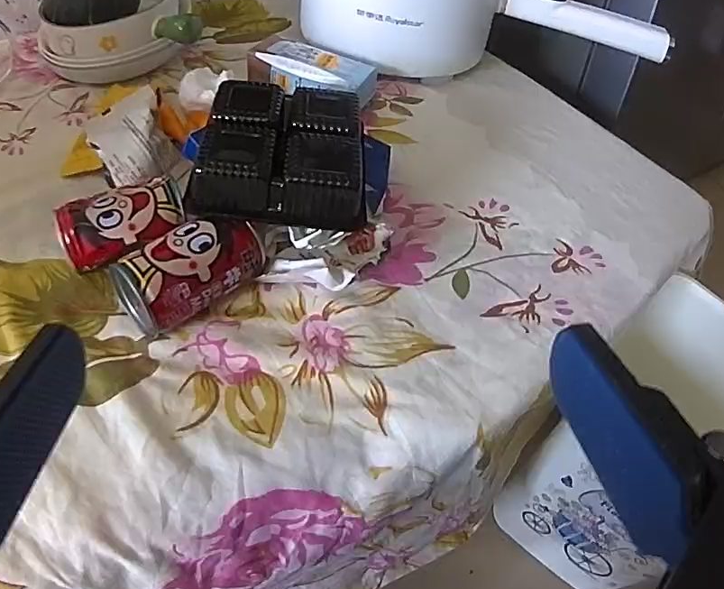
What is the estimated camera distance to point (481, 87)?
1.817 feet

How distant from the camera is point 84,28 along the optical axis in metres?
0.414

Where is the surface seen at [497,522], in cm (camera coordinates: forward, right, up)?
(56.3, 14.9, -25.6)

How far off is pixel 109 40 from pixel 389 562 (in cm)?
50.2

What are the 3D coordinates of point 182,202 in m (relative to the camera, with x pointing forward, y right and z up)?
(0.340, -0.115, 0.057)

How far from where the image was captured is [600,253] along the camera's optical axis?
1.335ft

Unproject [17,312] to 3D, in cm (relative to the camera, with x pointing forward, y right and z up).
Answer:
(30.9, -21.9, -2.2)

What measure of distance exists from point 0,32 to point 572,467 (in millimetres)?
740

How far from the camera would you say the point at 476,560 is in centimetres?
54.4

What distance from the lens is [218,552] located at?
26.1 cm

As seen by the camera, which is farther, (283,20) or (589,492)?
(283,20)

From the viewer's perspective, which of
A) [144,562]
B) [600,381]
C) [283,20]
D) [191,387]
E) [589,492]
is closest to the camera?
[600,381]

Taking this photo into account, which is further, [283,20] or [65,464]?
[283,20]

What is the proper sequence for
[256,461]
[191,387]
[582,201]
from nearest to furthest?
[256,461]
[191,387]
[582,201]

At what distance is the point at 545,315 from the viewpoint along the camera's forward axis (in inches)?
14.24

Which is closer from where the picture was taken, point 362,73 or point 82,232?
point 82,232

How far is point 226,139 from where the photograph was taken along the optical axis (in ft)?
1.048

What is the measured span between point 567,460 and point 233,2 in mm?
621

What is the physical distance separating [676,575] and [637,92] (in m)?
0.694

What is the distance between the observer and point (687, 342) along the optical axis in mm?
492

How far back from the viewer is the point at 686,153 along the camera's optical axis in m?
0.844

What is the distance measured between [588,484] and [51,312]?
0.406 metres

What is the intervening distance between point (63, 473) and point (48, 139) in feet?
1.007
